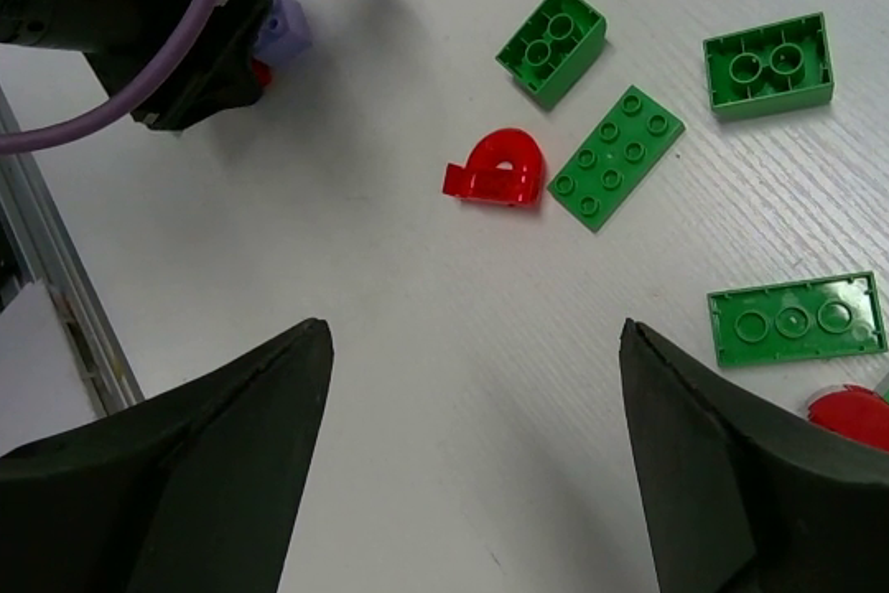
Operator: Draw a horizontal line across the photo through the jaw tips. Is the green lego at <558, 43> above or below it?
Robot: Above.
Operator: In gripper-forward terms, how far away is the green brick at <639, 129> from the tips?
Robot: 154 millimetres.
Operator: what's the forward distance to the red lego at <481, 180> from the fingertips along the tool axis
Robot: 153 millimetres.
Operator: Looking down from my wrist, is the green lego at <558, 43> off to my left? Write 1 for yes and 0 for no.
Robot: 0
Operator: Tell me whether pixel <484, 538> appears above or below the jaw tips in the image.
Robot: Below.
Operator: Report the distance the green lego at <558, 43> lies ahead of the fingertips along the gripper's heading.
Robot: 195 millimetres.
